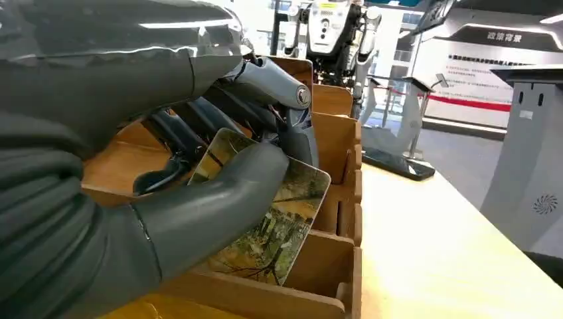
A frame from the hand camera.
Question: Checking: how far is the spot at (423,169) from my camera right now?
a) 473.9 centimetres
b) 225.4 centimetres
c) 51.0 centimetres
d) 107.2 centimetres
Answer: c

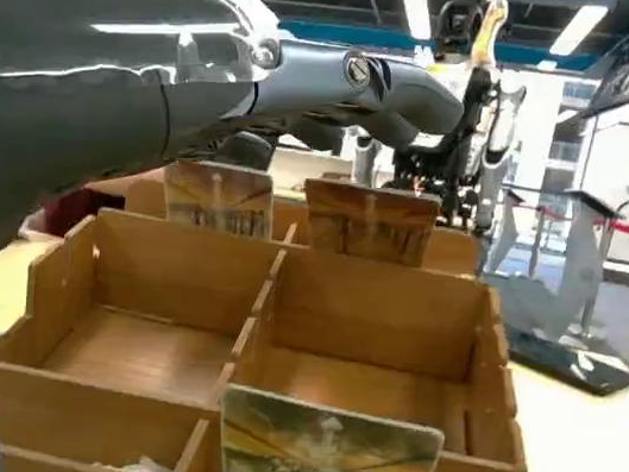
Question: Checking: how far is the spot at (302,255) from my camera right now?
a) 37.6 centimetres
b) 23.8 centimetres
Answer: b

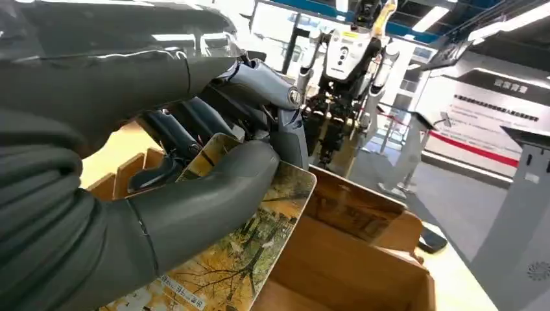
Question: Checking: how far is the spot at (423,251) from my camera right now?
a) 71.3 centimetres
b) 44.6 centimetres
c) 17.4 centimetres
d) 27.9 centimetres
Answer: b

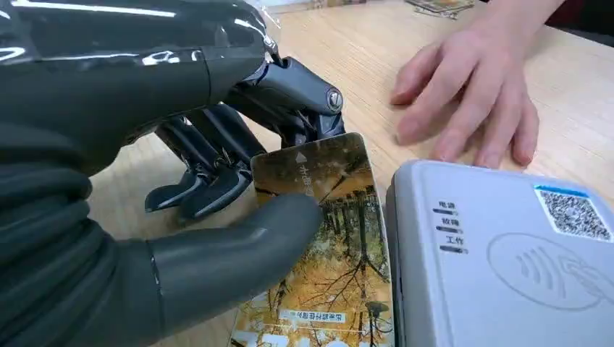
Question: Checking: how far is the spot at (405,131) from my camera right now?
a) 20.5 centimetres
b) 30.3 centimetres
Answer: a

